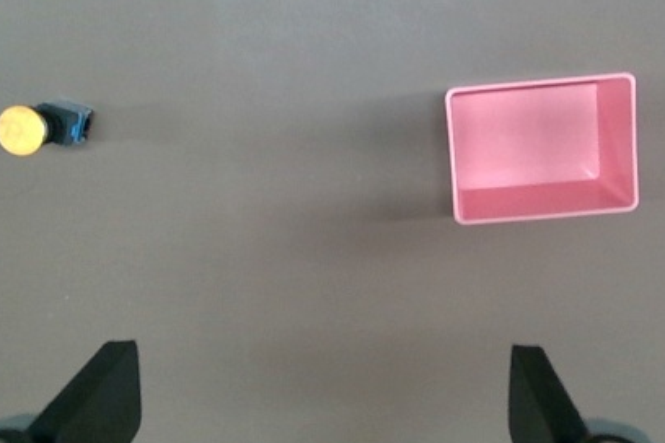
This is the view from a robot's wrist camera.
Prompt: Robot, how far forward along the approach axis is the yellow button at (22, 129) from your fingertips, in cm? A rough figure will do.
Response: about 33 cm

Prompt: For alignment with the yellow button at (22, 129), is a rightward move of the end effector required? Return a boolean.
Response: false

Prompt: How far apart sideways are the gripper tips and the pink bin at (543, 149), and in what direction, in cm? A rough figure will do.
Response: 17 cm to the right

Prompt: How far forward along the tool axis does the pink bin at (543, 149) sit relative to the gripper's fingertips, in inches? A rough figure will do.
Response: about 15 in

